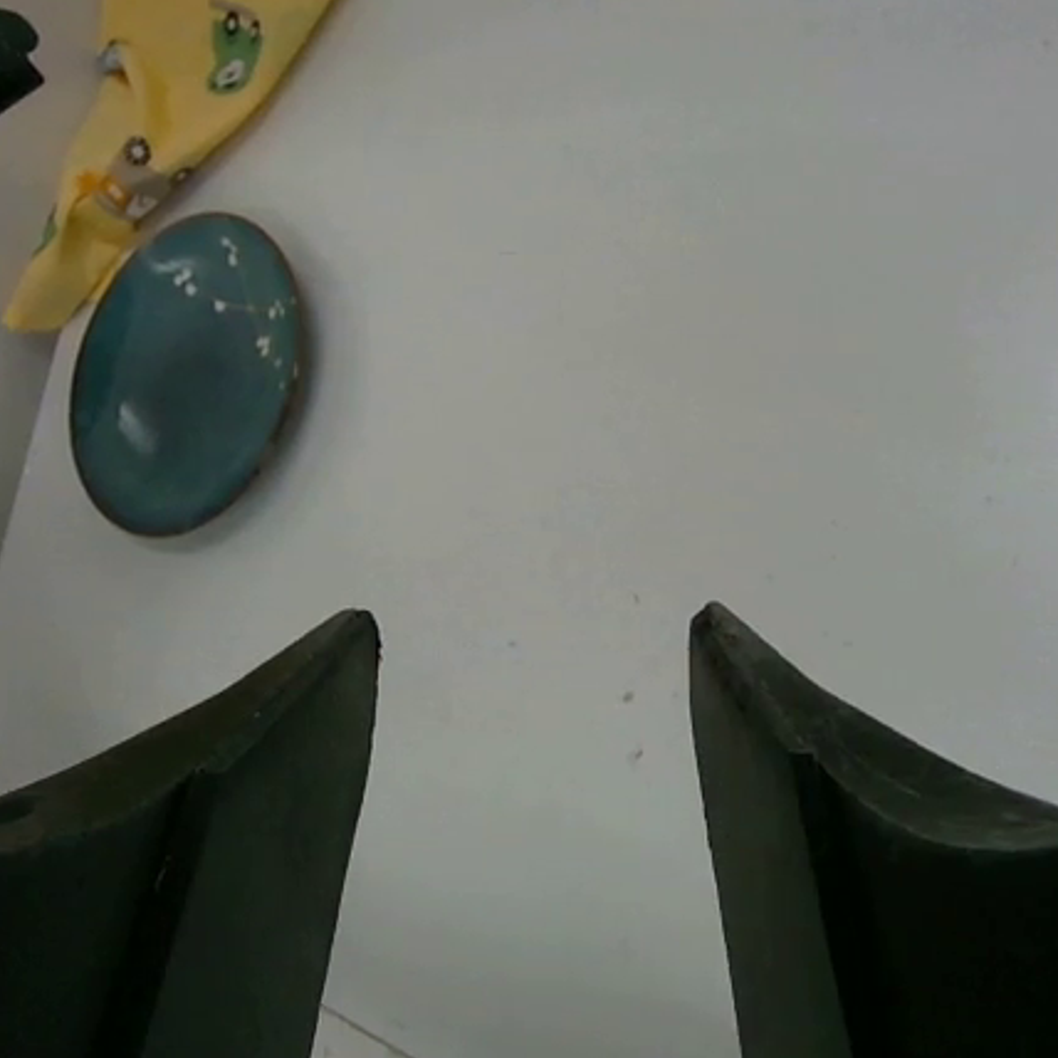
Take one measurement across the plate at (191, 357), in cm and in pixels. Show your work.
Physical size ≈ 20.9 cm
Edges: (120, 525), (252, 223)
Size in the image = √((252 − 120)² + (525 − 223)²) = 330 px
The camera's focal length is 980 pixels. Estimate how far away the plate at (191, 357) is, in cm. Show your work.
Depth = focal length × physical size / size in the image = 980 × 20.9 / 330 = 62.1 cm
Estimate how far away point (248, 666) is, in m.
0.59
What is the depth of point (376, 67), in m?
0.62
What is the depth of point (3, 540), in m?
0.77
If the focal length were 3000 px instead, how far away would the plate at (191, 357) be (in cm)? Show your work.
Depth = focal length × physical size / size in the image = 3000 × 20.9 / 330 = 190.0 cm
